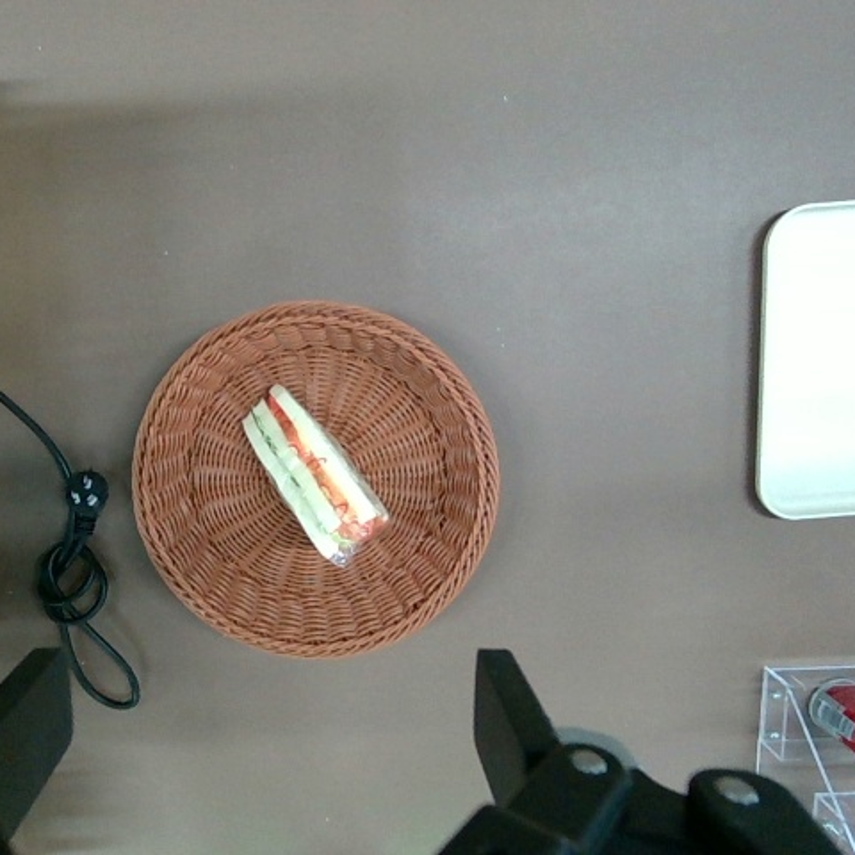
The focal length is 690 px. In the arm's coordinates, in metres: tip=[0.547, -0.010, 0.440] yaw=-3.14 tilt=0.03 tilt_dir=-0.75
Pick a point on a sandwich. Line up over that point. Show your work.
Sandwich: at (317, 474)
Spot straight below the gripper: (322, 437)
Error right in the image ≈ -0.003 m
Error up in the image ≈ -0.025 m
Image right, in the arm's axes = (cos(yaw), sin(yaw)) = (cos(-3.14), sin(-3.14)) = (-1.000, -0.002)
Image up, in the arm's axes = (-sin(yaw), cos(yaw)) = (0.002, -1.000)
Move = error right * image right + error up * image up = -0.003 * (-1.000, -0.002) + (-0.025) * (0.002, -1.000) = (0.003, 0.025) m
Goal = tip + move = (0.547, -0.010) + (0.003, 0.025) = (0.550, 0.015) m
Distance to move = sqrt(0.003^2 + 0.025^2) = 0.025 m
Lined up already (within 0.02 m)? 0.025 >= 0.02, so no
